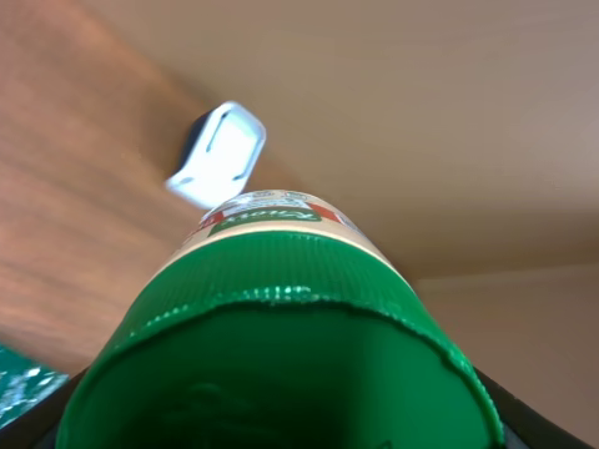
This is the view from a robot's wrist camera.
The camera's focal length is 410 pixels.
i need the depth for the surface at 240,112
[cm]
Answer:
57.9
depth from camera for the surface at 372,422
[cm]
Answer:
6.4
what is the distance from camera to the surface at 573,419 minus the distance to the surface at 535,115
[cm]
Answer:
22.5
Estimate how far the surface at 544,383 lies from the surface at 240,112 in the physical scene. [cm]
Answer:
78.9
Is the surface at 544,383 at a shallower depth than the surface at 482,49? (yes/no)
Answer:
No
